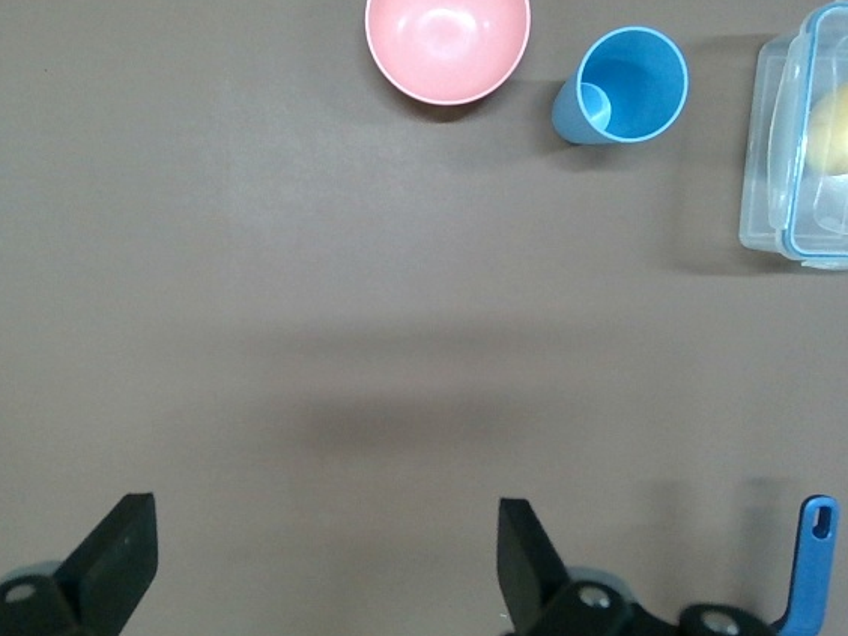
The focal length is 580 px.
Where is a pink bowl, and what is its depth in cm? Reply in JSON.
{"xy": [448, 6], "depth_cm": 50.8}
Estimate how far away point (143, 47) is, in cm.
52.4
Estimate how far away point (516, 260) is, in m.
0.55
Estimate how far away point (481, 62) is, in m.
0.51
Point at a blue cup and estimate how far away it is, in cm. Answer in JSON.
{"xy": [626, 92], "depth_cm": 49.8}
